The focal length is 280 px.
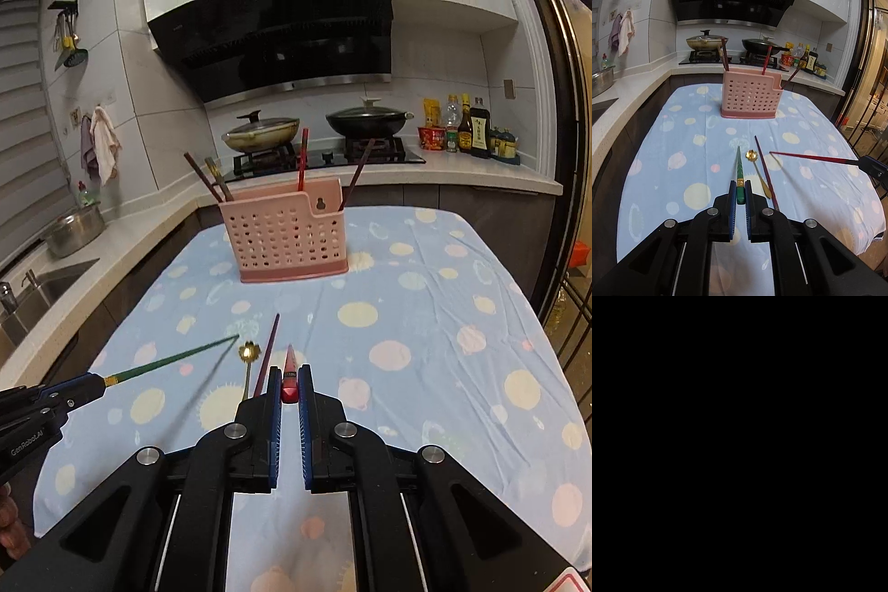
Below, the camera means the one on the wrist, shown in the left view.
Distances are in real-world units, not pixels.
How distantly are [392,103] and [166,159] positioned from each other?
3.411ft

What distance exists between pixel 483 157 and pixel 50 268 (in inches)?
67.46

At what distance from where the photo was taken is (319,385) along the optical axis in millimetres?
298

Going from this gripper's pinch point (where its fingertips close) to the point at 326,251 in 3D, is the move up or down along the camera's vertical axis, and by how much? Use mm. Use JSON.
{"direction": "up", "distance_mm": 111}

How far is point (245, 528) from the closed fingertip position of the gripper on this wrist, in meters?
0.171

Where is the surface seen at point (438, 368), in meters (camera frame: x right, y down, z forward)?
(0.160, 0.080, 0.282)

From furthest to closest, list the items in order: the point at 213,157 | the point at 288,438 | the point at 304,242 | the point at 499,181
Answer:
the point at 213,157
the point at 499,181
the point at 304,242
the point at 288,438

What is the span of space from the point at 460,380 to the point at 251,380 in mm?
238

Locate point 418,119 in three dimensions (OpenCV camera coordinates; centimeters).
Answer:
(59.3, -85.9, 108.1)

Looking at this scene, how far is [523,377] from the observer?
0.241 metres

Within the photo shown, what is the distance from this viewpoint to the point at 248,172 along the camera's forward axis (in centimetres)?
102.0

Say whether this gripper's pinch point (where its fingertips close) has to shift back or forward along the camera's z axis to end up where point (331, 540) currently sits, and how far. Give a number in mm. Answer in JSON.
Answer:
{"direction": "forward", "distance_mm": 35}

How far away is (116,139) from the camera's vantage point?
2.479 ft

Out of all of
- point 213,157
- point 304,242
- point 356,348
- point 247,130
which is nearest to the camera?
point 356,348

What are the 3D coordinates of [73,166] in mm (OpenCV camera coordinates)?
(-936, -561, 820)

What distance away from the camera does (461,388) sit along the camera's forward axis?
25.4 centimetres

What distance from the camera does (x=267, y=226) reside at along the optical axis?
0.416 m

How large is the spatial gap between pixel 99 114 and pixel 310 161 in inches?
32.22

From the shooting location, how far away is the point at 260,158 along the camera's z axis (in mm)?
1050

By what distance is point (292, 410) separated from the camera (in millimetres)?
275

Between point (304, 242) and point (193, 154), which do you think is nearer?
point (304, 242)

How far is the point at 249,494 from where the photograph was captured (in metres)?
0.206

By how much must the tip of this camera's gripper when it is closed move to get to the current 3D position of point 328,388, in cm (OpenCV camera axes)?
(3.7, 5.7, 16.4)

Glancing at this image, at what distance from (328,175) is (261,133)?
0.343 meters

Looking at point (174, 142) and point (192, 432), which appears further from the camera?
point (174, 142)

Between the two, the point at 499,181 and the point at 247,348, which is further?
the point at 499,181

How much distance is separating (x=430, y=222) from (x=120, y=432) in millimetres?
664
